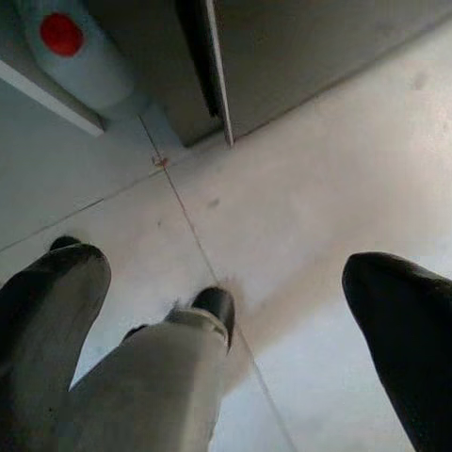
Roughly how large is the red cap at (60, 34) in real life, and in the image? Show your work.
True size ≈ 4.2 cm
Opposite edges: (48, 47), (73, 22)
Size in pixels = √((73 - 48)² + (47 - 22)²) = 35 px
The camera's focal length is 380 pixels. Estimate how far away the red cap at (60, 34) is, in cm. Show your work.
Distance = focal length × true size / size in pixels = 380 × 4.2 / 35 = 45.6 cm
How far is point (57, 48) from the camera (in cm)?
47.0
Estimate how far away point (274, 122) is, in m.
0.61
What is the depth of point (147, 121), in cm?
63.4
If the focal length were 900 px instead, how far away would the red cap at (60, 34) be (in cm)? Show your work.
Distance = focal length × true size / size in pixels = 900 × 4.2 / 35 = 108.0 cm
